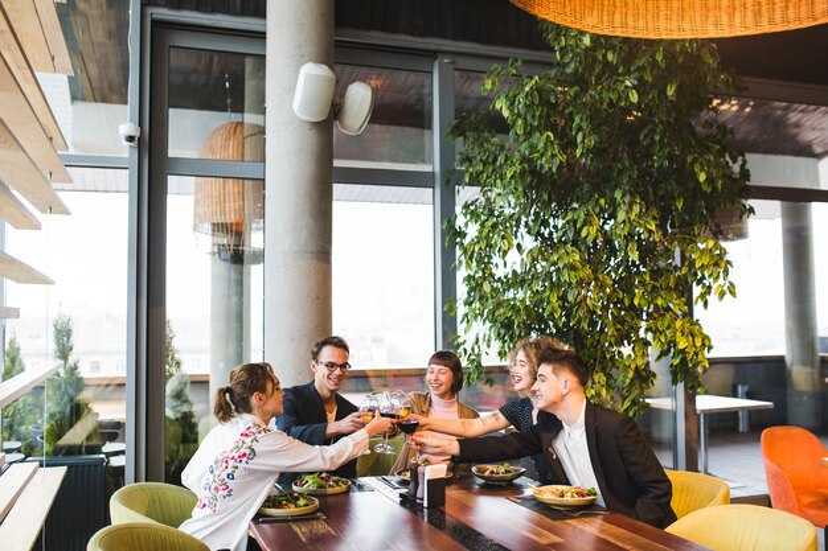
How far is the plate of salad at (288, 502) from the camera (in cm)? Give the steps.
Opposite edges: (259, 508), (319, 505)
Actual size ≈ 21.7 cm
Apparent size = √((319 - 259)² + (508 - 505)²) = 60 px
Focal length ≈ 800 px
Distance from the camera = focal length × actual size / apparent size = 800 × 21.7 / 60 = 289.3 cm
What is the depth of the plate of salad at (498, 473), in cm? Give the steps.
Opposite edges: (472, 472), (526, 470)
Actual size ≈ 23.2 cm
Apparent size = √((526 - 472)² + (472 - 470)²) = 54 px
Distance from the camera = focal length × actual size / apparent size = 800 × 23.2 / 54 = 343.7 cm
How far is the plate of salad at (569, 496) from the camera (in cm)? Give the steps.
Opposite edges: (532, 494), (599, 497)
Actual size ≈ 24.5 cm
Apparent size = √((599 - 532)² + (497 - 494)²) = 67 px
Distance from the camera = focal length × actual size / apparent size = 800 × 24.5 / 67 = 292.5 cm
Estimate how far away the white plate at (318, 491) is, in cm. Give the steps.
Opposite edges: (292, 489), (350, 487)
Actual size ≈ 23.1 cm
Apparent size = √((350 - 292)² + (489 - 487)²) = 58 px
Distance from the camera = focal length × actual size / apparent size = 800 × 23.1 / 58 = 318.6 cm
